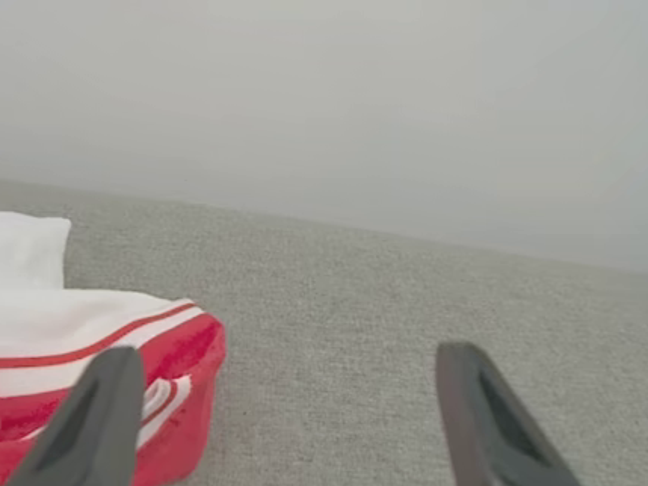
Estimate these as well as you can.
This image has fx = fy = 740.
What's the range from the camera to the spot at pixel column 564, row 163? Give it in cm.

62.8 cm

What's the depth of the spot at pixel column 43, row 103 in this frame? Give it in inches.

22.1 in

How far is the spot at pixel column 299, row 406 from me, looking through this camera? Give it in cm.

28.7 cm

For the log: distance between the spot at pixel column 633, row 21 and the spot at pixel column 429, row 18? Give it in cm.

15.6 cm

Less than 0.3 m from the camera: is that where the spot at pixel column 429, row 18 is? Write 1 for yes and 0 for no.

0

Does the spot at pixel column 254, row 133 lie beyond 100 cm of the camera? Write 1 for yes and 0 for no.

0

